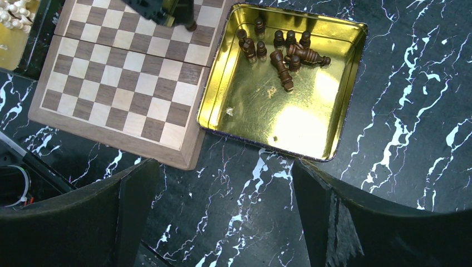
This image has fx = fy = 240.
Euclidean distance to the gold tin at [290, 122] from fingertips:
20 centimetres
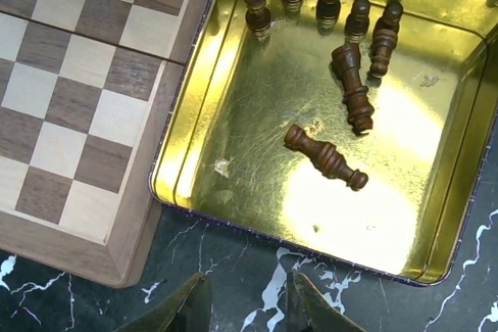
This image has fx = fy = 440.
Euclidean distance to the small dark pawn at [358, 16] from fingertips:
20 centimetres
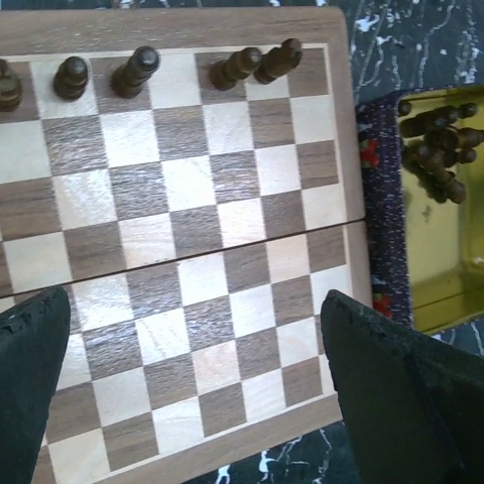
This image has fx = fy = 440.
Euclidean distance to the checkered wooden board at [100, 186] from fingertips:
12 centimetres
